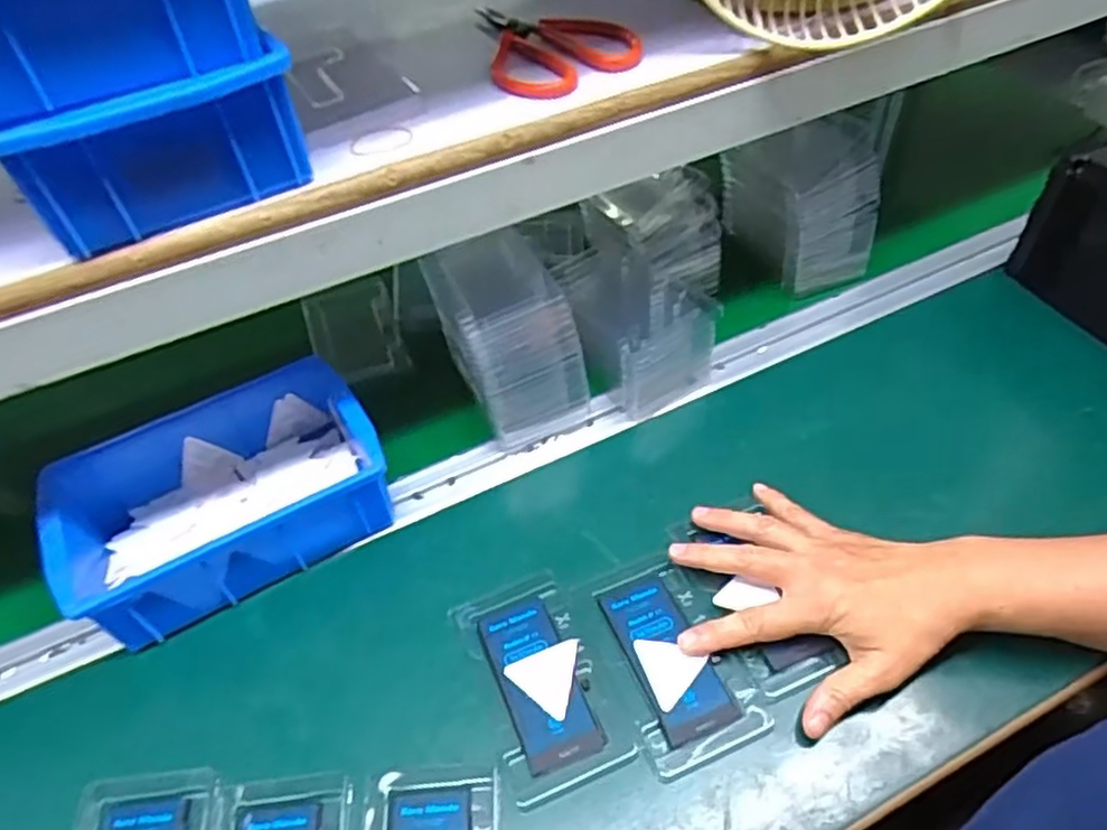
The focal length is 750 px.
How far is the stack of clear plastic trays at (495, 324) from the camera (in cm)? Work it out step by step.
Edges: (476, 237), (549, 436)
Physical size across the line of sight ≈ 15.4 cm
Apparent size = √((549 - 476)² + (436 - 237)²) = 212 px
Depth = focal length × physical size / apparent size = 750 × 15.4 / 212 = 54.5 cm
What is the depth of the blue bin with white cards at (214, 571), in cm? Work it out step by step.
Edges: (45, 580), (379, 437)
Physical size across the line of sight ≈ 24.7 cm
Apparent size = √((379 - 45)² + (580 - 437)²) = 363 px
Depth = focal length × physical size / apparent size = 750 × 24.7 / 363 = 51.0 cm
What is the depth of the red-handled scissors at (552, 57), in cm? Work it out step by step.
Edges: (483, 25), (642, 42)
Physical size across the line of sight ≈ 9.9 cm
Apparent size = √((642 - 483)² + (42 - 25)²) = 160 px
Depth = focal length × physical size / apparent size = 750 × 9.9 / 160 = 46.4 cm
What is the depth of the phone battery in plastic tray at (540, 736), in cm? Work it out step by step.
Edges: (497, 592), (581, 785)
Physical size across the line of sight ≈ 12.5 cm
Apparent size = √((581 - 497)² + (785 - 592)²) = 210 px
Depth = focal length × physical size / apparent size = 750 × 12.5 / 210 = 44.6 cm
